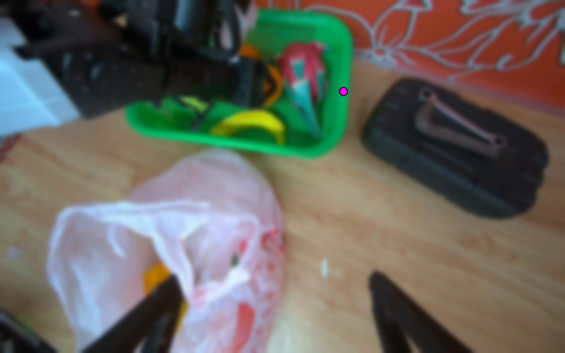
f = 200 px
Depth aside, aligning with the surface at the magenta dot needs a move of 4.4 inches to the right and 2.0 inches up.
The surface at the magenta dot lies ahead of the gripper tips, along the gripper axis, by 10.7 inches.
